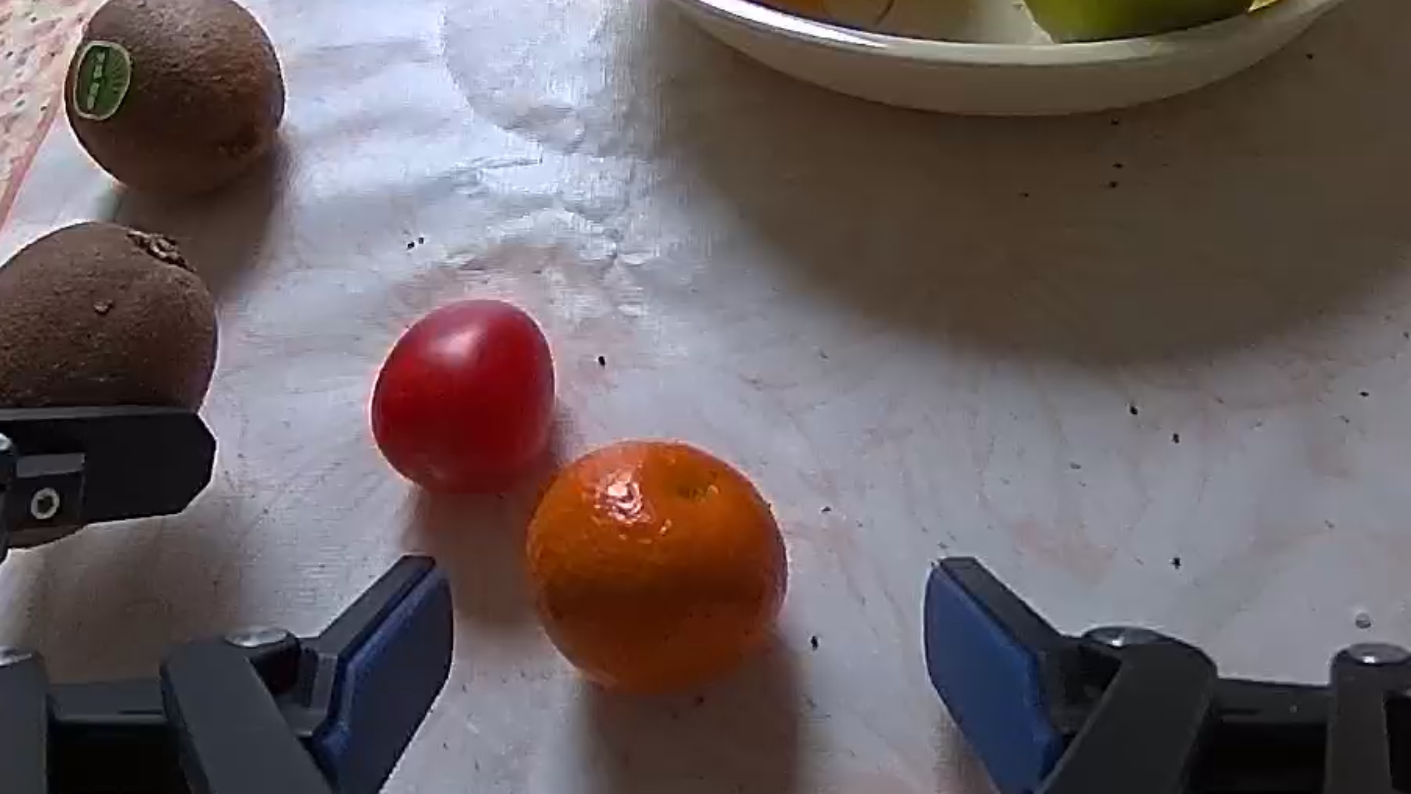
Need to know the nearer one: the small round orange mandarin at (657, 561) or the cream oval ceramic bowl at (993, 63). small round orange mandarin
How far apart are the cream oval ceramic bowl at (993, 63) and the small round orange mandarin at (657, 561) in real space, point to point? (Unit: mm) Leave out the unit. 100
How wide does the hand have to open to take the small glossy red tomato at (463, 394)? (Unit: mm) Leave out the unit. 32
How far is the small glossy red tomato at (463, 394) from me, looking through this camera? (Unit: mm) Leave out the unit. 187
